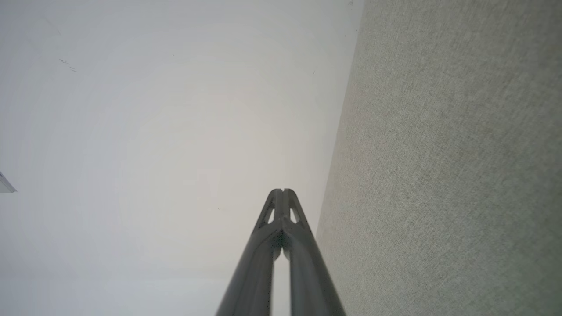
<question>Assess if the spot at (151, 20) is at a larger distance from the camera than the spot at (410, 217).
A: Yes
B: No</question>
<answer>A</answer>
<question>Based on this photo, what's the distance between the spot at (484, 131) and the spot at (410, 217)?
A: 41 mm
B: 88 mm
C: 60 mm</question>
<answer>B</answer>
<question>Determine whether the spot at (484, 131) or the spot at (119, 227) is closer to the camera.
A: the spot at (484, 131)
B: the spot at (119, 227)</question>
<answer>A</answer>
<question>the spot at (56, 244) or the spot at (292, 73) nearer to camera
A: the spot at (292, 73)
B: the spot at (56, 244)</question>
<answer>A</answer>
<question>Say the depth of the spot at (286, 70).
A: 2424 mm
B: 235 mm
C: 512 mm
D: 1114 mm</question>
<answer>C</answer>
